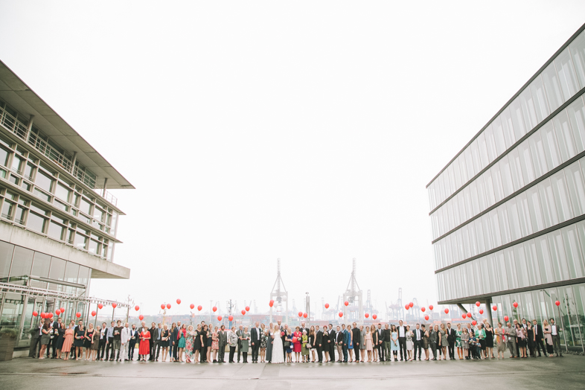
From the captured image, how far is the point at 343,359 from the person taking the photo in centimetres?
1667

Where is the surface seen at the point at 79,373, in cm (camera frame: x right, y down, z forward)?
(-699, 584, 1173)

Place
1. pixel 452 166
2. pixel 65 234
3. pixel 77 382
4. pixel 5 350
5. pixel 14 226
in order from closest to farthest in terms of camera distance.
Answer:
1. pixel 77 382
2. pixel 5 350
3. pixel 14 226
4. pixel 65 234
5. pixel 452 166

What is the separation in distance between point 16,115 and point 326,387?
22.8 meters

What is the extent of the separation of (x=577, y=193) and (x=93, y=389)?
25.0 meters

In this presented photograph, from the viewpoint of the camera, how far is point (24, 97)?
19878mm

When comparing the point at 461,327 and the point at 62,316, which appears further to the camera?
the point at 62,316

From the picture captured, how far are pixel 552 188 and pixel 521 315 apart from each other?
936 cm

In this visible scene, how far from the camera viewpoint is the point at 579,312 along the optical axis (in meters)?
20.0

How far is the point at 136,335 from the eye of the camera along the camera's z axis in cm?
1647

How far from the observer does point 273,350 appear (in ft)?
52.0

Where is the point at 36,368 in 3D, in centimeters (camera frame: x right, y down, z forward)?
(-908, 615, 1268)

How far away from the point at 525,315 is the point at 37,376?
27.9m

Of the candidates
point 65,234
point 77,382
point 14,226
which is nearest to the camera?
point 77,382

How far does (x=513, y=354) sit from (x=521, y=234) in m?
12.0

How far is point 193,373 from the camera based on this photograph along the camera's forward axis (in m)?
12.2

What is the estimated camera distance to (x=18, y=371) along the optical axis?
12.0m

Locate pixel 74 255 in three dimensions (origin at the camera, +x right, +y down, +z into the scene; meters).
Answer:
(-15.41, 4.30, 25.38)

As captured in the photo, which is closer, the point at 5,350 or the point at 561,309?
the point at 5,350

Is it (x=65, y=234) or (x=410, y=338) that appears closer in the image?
(x=410, y=338)

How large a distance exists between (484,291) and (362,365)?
67.6 ft

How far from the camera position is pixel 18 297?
1856 centimetres

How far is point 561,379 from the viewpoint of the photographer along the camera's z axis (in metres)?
10.1
